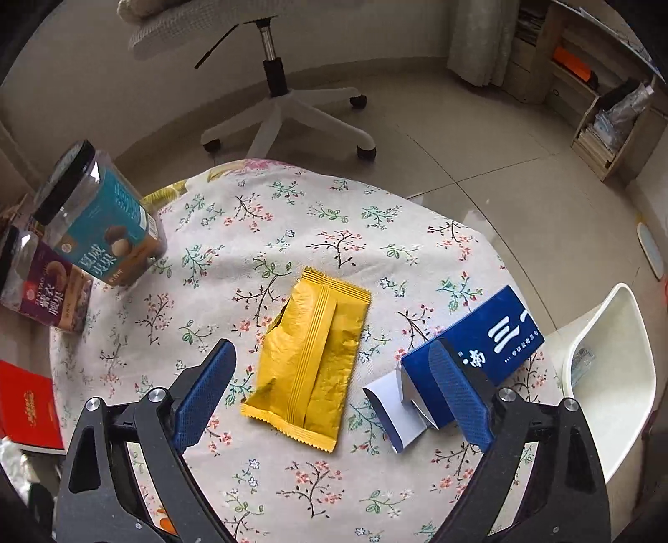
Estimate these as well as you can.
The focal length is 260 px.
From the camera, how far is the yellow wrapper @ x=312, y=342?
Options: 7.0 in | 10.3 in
7.0 in
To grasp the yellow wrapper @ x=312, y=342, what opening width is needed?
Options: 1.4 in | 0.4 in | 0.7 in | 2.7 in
2.7 in
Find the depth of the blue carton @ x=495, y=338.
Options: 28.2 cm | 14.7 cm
14.7 cm
